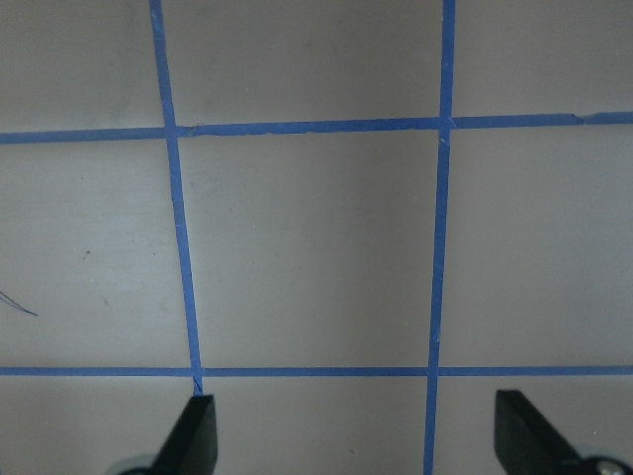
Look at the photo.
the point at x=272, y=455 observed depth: 49.5 cm
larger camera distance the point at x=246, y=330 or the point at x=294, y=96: the point at x=246, y=330
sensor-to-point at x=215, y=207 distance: 42.1 cm
